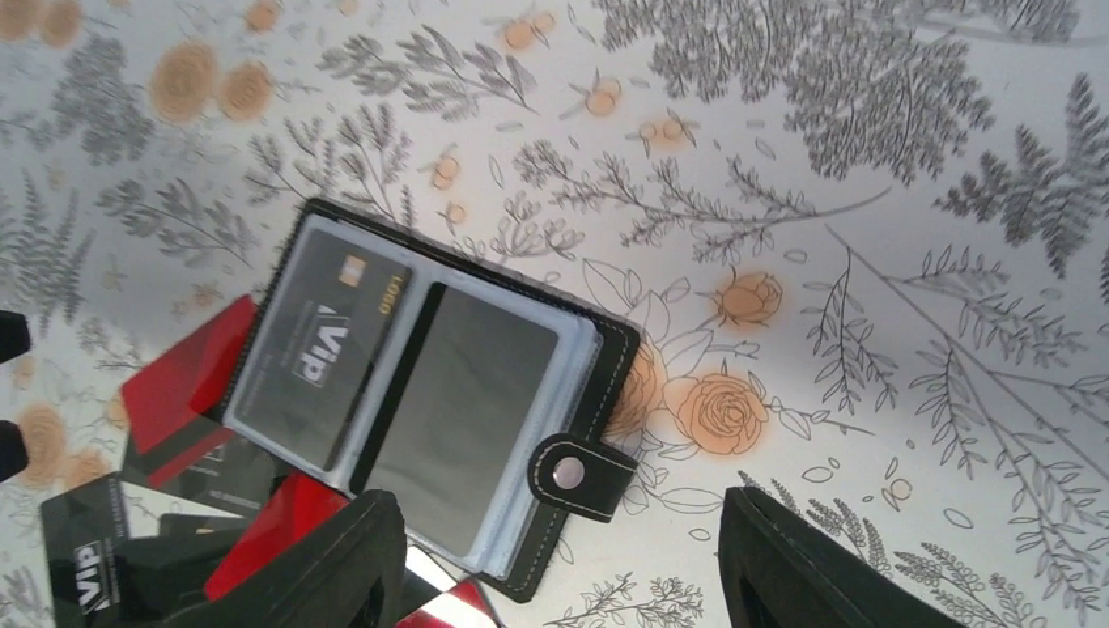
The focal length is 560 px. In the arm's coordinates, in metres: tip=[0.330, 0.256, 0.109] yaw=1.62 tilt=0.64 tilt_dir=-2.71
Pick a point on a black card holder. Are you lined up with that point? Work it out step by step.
Black card holder: at (587, 497)
Going straight down, the gripper lands at: (652, 459)
Gap right in the picture ≈ -0.015 m
Gap up in the picture ≈ -0.009 m
Picture right, in the arm's axes = (cos(yaw), sin(yaw)) = (cos(1.62), sin(1.62)) = (-0.049, 0.999)
Picture up, in the arm's axes = (-sin(yaw), cos(yaw)) = (-0.999, -0.049)
Move = gap right × picture right + gap up × picture up = -0.015 × (-0.049, 0.999) + (-0.009) × (-0.999, -0.049) = (0.010, -0.015) m
New position = tip + move = (0.330, 0.256) + (0.010, -0.015) = (0.340, 0.241) m
Distance to move = √(0.010² + (-0.015)²) = 0.018 m
Lined up (within 0.02 m)? 0.018 < 0.02, so yes
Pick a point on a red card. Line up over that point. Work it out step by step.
Red card: at (306, 503)
Going straight down, the gripper lands at: (652, 459)
Gap right in the picture ≈ -0.140 m
Gap up in the picture ≈ -0.021 m
Picture right, in the arm's axes = (cos(yaw), sin(yaw)) = (cos(1.62), sin(1.62)) = (-0.049, 0.999)
Picture up, in the arm's axes = (-sin(yaw), cos(yaw)) = (-0.999, -0.049)
Move = gap right × picture right + gap up × picture up = -0.140 × (-0.049, 0.999) + (-0.021) × (-0.999, -0.049) = (0.028, -0.139) m
New position = tip + move = (0.330, 0.256) + (0.028, -0.139) = (0.358, 0.117) m
Distance to move = √(0.028² + (-0.139)²) = 0.142 m
Lined up before moving (within 0.02 m)? 0.142 ≥ 0.02, so no
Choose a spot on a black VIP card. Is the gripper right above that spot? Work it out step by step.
Black VIP card: at (306, 376)
Going straight down, the gripper lands at: (652, 459)
Gap right in the picture ≈ -0.135 m
Gap up in the picture ≈ 0.030 m
Picture right, in the arm's axes = (cos(yaw), sin(yaw)) = (cos(1.62), sin(1.62)) = (-0.049, 0.999)
Picture up, in the arm's axes = (-sin(yaw), cos(yaw)) = (-0.999, -0.049)
Move = gap right × picture right + gap up × picture up = -0.135 × (-0.049, 0.999) + 0.030 × (-0.999, -0.049) = (-0.023, -0.136) m
New position = tip + move = (0.330, 0.256) + (-0.023, -0.136) = (0.307, 0.120) m
Distance to move = √((-0.023)² + (-0.136)²) = 0.138 m
Lined up (within 0.02 m)? 0.138 ≥ 0.02, so no
